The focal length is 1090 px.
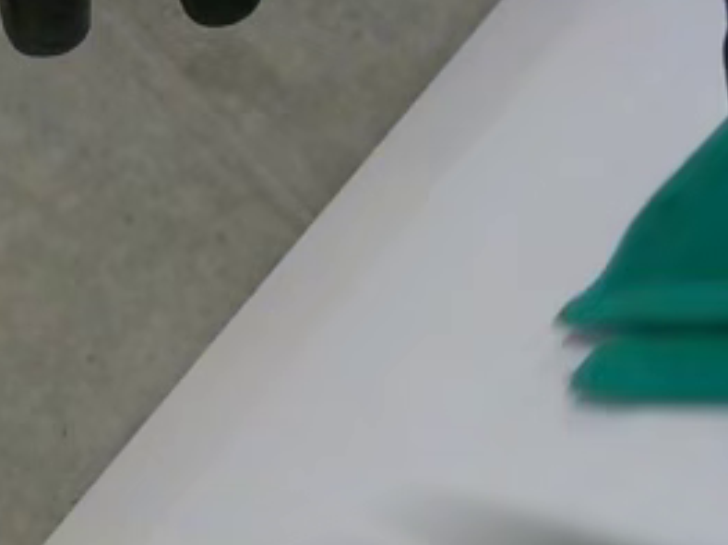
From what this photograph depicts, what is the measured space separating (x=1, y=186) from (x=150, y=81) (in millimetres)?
110

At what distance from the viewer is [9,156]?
0.625 metres

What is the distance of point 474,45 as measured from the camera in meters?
0.726

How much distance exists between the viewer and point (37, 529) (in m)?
0.617

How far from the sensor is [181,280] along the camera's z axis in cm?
66.4

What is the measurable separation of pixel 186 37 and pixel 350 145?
0.400ft

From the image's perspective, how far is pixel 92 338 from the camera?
639 mm

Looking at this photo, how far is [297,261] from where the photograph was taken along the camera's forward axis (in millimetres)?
663

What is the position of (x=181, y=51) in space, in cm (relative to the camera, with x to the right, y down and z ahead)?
(-11.1, -13.1, 67.0)

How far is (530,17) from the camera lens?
69.2 cm

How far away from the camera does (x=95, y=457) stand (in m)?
0.634

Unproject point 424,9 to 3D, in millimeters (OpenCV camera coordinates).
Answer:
(37, -167, 739)

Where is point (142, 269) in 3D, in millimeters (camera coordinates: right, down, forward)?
(-134, -1, 654)

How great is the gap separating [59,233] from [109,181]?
0.044m

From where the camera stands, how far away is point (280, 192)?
2.273 feet
